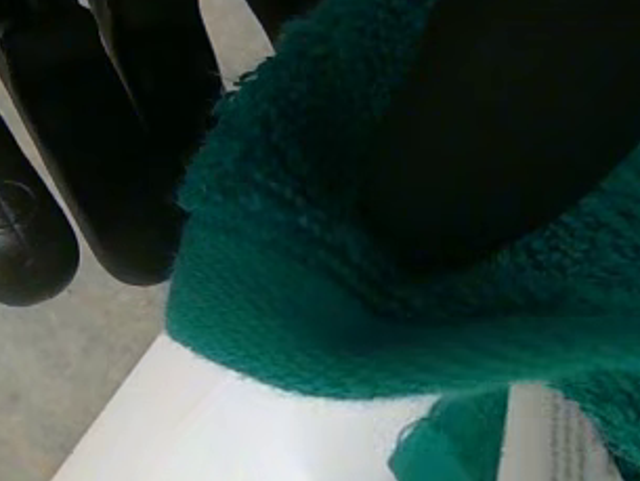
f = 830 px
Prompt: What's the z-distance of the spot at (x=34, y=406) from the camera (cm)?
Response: 55.7 cm

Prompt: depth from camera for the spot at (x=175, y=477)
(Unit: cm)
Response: 39.0 cm

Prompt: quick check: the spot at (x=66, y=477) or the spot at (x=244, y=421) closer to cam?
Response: the spot at (x=244, y=421)

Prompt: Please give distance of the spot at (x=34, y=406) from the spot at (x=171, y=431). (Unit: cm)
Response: 17.6 cm

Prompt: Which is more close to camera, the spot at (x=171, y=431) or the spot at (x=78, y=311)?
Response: the spot at (x=171, y=431)

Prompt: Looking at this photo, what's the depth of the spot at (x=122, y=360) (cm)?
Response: 56.8 cm

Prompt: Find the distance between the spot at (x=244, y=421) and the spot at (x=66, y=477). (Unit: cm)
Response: 23.6 cm

